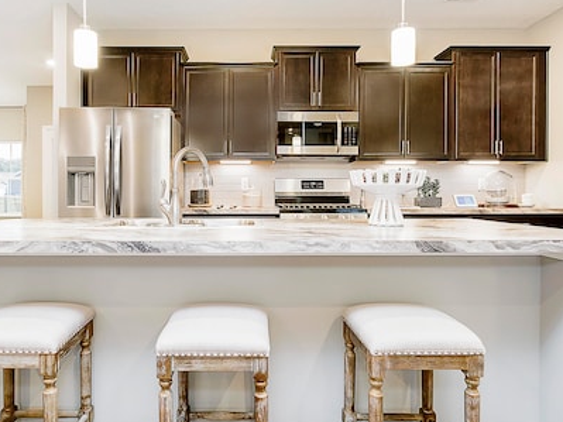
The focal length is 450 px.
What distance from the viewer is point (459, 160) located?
4.51 metres

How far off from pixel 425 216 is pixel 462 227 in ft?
7.37

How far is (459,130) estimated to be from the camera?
4456 millimetres

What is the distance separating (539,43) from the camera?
4638mm

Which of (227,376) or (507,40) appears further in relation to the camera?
(507,40)

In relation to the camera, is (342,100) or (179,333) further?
(342,100)

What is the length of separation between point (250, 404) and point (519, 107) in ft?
12.8

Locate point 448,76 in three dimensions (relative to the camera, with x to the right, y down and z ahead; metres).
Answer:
(1.55, -1.27, 4.42)

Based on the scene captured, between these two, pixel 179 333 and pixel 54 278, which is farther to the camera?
pixel 54 278

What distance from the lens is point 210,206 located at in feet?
14.1

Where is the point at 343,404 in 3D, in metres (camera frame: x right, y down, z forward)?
(0.24, 0.78, 1.94)

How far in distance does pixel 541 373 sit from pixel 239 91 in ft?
10.4

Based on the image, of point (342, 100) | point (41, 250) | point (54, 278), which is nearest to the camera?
point (41, 250)

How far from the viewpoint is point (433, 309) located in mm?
1763

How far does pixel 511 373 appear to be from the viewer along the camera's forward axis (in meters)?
2.00

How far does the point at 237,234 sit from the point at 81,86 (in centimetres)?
317

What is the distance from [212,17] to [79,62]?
2.39 meters

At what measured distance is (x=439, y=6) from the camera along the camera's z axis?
4147mm

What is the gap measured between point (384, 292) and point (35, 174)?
7400 mm

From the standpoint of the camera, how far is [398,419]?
186 centimetres

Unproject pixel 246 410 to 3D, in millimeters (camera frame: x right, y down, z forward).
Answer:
(-153, 807, 1909)

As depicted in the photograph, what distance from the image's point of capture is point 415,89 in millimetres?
4406

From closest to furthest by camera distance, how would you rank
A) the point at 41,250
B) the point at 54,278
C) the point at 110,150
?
the point at 41,250
the point at 54,278
the point at 110,150
